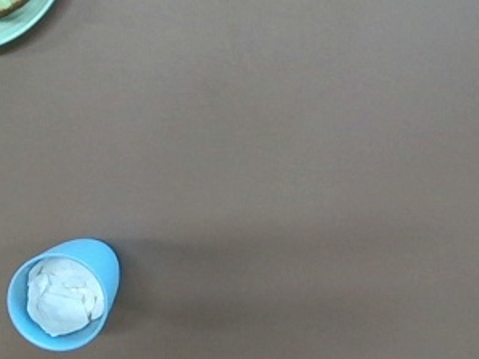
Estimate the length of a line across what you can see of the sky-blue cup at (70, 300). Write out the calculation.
Actual size ≈ 8.0 cm
Endpoints: (45, 251), (90, 340)
Size in pixels = sqrt((90 - 45)^2 + (340 - 251)^2) = 100 px
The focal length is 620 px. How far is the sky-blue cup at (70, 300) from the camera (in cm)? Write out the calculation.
Depth = focal length * actual size / size in pixels = 620 * 8.0 / 100 = 49.6 cm
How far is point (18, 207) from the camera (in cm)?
57.9
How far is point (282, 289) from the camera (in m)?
0.585
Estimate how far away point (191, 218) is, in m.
0.578
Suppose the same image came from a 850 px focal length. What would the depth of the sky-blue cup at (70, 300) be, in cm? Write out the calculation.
Depth = focal length * actual size / size in pixels = 850 * 8.0 / 100 = 68.0 cm
